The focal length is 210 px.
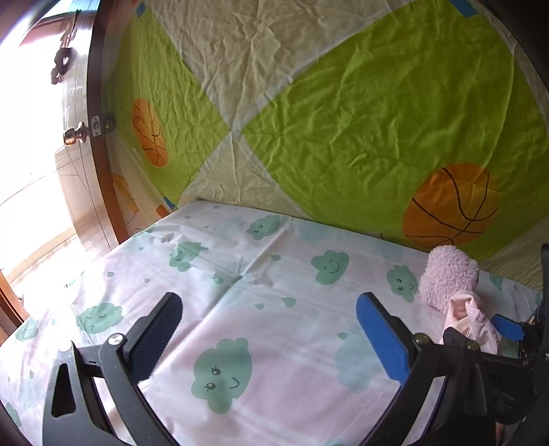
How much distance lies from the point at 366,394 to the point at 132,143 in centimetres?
64.1

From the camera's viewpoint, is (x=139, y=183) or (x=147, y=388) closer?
(x=147, y=388)

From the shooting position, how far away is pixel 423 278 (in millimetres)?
180

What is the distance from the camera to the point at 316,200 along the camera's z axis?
0.283 meters

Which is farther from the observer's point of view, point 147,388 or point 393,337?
point 147,388

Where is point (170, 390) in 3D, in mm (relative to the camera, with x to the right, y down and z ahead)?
(-76, 121, 116)

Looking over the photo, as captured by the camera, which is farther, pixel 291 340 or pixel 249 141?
pixel 249 141

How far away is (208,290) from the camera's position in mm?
211

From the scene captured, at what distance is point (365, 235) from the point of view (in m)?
0.291

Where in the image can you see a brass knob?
(74, 136)

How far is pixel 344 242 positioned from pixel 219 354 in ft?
0.725

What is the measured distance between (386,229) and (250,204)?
22.2 cm

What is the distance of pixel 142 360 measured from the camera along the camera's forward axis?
0.201 feet

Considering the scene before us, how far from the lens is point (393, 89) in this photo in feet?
0.499

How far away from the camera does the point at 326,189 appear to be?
0.261 m

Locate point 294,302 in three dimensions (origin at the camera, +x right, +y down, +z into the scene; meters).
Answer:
(0.026, 0.068, 0.201)

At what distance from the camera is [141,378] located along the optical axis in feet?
0.189

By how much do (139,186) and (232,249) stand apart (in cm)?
42.2
